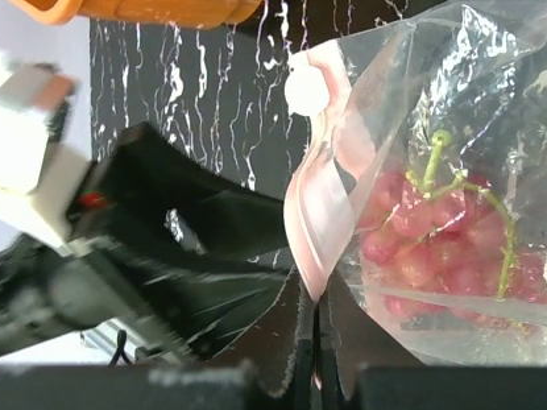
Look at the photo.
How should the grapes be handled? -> Hold them gently, since squeezing could crush them.
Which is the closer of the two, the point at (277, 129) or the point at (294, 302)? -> The point at (294, 302)
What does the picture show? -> A clear plastic bag of reddish grapes on a green stem, with a pink strip along its edge, lies on a black surface with white streaks, near a black and white robot arm and part of an orange object.
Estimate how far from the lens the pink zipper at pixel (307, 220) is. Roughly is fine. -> Approx. 14 cm
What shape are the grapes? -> The grapes are round to slightly oval.
